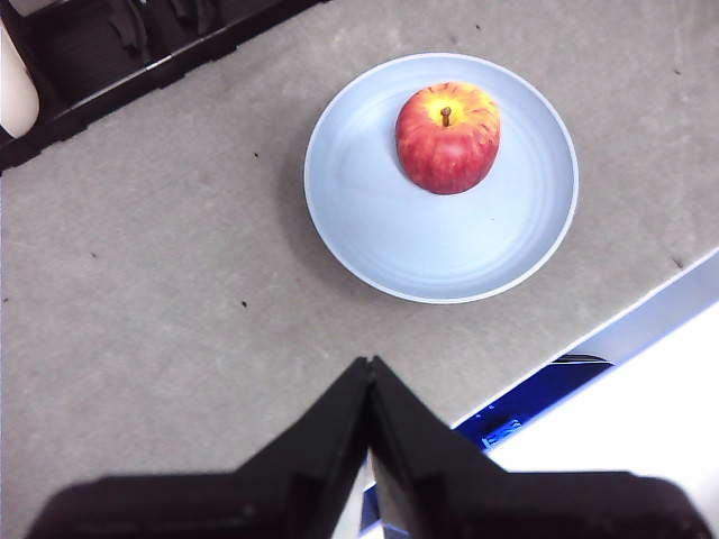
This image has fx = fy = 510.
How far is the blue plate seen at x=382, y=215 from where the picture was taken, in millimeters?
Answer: 385
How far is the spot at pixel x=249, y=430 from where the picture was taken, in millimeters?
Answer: 353
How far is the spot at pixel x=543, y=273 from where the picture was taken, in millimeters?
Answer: 373
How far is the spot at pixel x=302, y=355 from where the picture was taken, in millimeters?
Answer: 365
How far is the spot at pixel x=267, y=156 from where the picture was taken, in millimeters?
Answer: 407
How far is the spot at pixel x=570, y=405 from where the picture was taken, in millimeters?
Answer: 355
